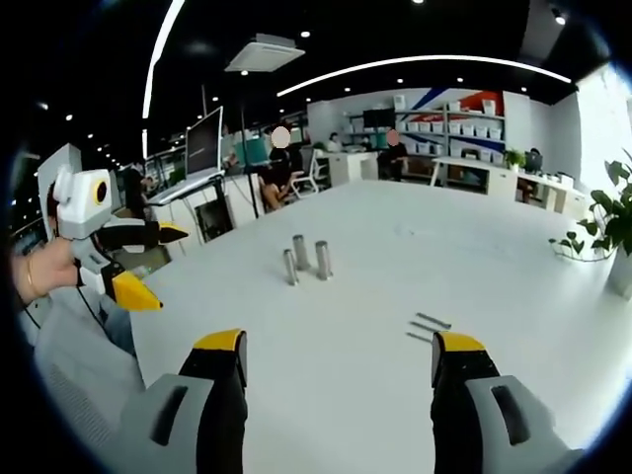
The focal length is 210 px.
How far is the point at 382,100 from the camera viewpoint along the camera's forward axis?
15.041 feet

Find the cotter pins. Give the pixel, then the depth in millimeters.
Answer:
(427,329), 233 millimeters

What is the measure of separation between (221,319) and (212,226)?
247.3cm

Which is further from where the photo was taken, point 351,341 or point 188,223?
point 188,223

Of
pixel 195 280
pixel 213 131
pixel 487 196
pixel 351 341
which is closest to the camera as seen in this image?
pixel 351 341

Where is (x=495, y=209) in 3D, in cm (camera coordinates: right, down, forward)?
(62.4, -12.0, 60.1)

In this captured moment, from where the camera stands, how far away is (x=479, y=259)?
13.82 inches

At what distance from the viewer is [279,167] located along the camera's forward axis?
2.258 m

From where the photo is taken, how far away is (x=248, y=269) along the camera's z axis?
0.406m

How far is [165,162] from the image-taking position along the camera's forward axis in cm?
333.6

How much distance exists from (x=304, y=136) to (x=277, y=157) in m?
3.992

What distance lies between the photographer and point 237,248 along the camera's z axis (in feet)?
1.642

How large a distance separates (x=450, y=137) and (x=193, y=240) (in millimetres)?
5269

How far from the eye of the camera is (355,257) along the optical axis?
0.414 meters

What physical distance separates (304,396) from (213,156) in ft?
2.490

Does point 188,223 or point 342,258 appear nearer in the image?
point 342,258

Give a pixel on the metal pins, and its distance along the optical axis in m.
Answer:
(301,252), 0.373 m

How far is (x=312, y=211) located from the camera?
698 millimetres

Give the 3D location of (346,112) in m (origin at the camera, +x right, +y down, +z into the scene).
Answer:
(0.495, -3.790, 5.294)
